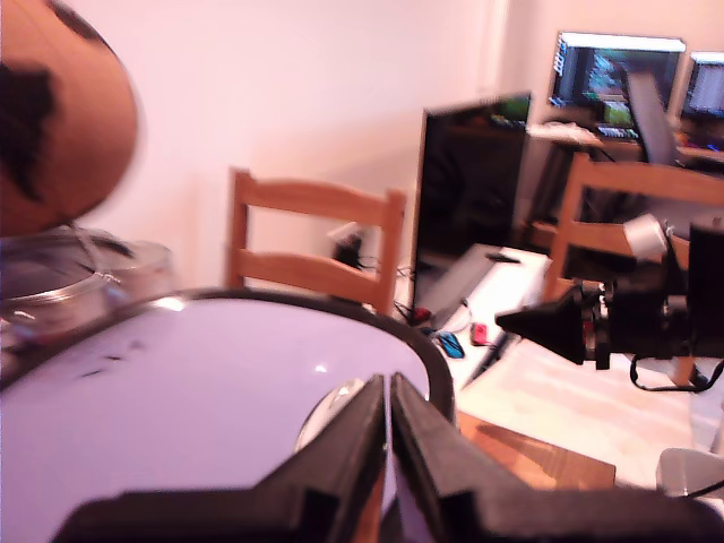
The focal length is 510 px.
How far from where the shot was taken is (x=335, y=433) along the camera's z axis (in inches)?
3.85

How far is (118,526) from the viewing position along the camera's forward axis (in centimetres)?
5.4

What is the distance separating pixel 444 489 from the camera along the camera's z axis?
0.255ft

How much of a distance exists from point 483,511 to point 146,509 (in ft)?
0.12

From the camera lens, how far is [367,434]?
0.10 m

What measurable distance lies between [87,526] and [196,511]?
0.01 metres

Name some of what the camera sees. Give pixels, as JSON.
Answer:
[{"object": "pale oval button", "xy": [325, 412]}, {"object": "lid", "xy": [194, 396]}]

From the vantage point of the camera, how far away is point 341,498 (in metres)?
0.07

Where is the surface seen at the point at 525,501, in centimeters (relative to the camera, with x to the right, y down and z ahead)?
(1.7, 2.5, 5.5)

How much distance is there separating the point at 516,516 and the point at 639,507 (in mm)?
13

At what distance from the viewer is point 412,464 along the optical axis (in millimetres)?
94

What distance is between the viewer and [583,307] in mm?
486

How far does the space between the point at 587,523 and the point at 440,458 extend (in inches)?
1.46

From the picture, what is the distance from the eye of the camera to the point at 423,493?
0.278ft

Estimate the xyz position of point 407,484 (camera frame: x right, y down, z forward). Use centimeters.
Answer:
(0.8, 4.2, 9.9)
